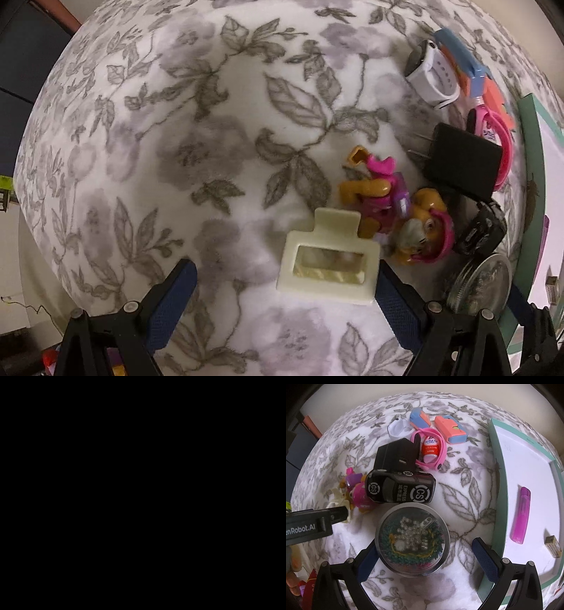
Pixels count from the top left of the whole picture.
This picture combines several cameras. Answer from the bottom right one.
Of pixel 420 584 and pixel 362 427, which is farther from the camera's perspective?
pixel 362 427

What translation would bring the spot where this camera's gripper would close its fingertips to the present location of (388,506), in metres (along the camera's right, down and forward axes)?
(-0.049, -0.036, 0.001)

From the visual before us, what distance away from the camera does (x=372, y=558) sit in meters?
0.079

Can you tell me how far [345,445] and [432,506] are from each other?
0.922 feet

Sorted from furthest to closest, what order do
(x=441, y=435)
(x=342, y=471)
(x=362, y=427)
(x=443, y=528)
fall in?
1. (x=362, y=427)
2. (x=342, y=471)
3. (x=441, y=435)
4. (x=443, y=528)

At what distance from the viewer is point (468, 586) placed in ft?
0.314

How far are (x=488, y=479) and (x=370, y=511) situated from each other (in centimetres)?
16.6

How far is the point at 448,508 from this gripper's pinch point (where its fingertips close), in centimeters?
4.3

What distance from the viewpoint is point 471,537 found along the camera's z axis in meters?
0.112

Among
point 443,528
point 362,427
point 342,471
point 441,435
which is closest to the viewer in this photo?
point 443,528

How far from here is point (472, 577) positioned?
98mm

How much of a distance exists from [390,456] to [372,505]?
0.059 meters

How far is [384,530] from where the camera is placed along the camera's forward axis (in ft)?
0.303

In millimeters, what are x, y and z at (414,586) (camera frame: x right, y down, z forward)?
(-15, 97, 102)

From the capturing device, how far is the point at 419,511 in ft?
0.312

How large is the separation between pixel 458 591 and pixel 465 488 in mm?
129

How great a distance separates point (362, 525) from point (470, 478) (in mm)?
158

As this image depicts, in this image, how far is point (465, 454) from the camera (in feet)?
0.459

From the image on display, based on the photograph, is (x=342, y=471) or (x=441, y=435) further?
(x=342, y=471)

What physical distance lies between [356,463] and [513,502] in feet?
0.877

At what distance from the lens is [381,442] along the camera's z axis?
164 mm

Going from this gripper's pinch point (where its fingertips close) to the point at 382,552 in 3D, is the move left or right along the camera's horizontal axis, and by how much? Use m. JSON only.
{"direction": "left", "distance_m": 0.043}

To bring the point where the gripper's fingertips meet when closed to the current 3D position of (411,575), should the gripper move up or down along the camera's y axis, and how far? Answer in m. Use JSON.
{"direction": "down", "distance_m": 0.027}

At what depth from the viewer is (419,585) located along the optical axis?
0.335ft

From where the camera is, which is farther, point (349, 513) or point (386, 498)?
point (349, 513)

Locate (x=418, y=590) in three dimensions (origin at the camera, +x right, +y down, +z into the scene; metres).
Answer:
(-0.010, 0.101, 0.100)

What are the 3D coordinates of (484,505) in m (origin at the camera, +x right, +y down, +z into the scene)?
(0.072, -0.001, 0.119)
